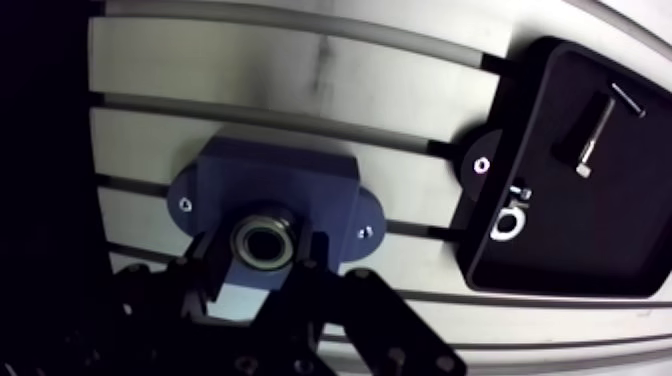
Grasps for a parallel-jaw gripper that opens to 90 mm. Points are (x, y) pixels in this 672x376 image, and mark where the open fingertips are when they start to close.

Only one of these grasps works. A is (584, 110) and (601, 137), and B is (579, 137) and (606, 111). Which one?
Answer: A

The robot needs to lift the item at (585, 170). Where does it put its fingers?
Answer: [[573, 117], [601, 144]]

